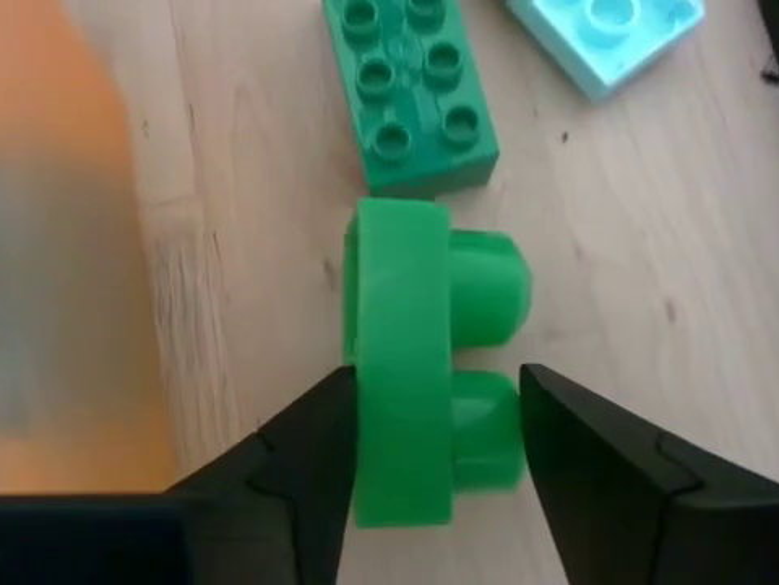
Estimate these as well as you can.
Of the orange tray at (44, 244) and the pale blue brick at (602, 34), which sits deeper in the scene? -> the pale blue brick
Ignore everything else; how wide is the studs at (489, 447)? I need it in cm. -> around 1.3 centimeters
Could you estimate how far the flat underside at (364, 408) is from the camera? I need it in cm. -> around 9.4 centimeters
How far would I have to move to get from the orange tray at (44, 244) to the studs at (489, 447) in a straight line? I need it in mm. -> around 86 millimeters
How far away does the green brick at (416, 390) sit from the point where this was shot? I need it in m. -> around 0.096 meters
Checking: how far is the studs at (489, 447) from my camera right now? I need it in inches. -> around 3.8 inches
